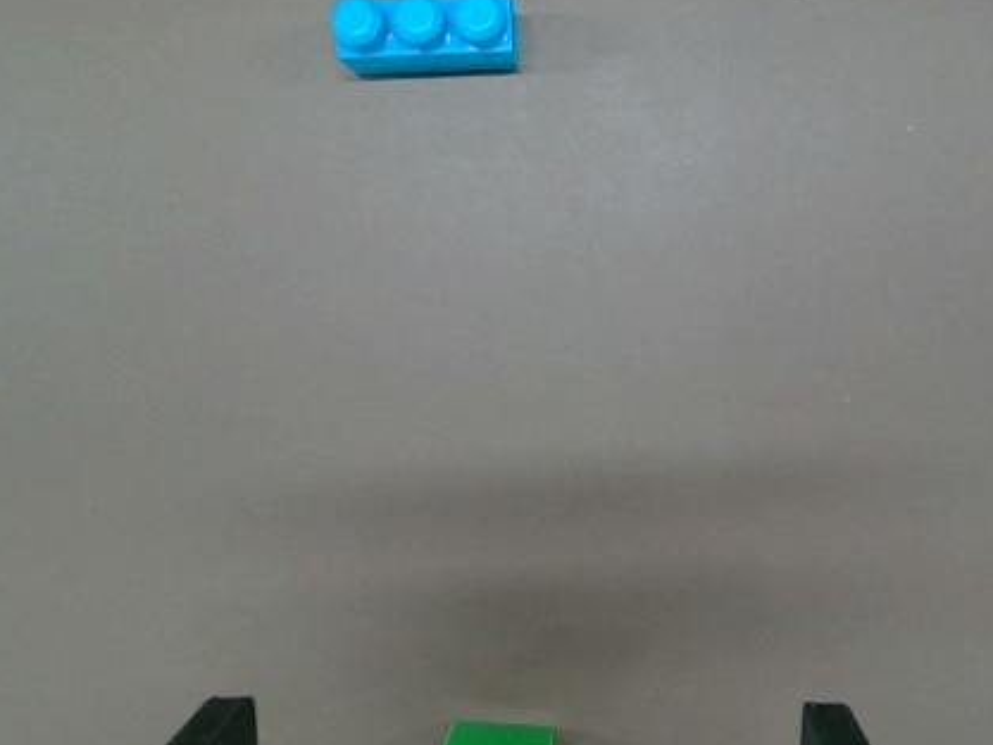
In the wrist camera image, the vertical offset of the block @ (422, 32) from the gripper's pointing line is 21 centimetres up.
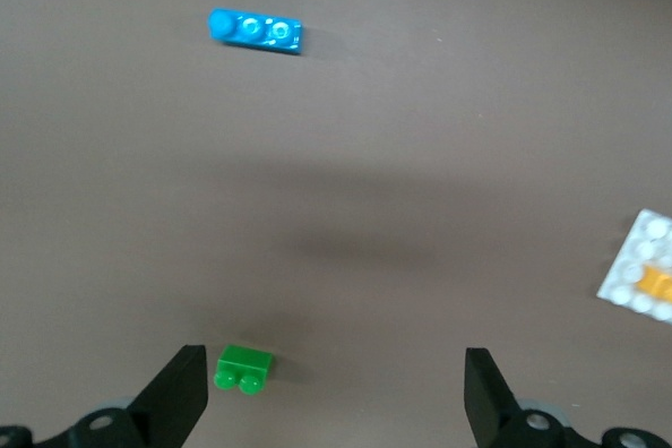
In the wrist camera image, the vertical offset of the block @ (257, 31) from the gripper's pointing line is 21 centimetres up.
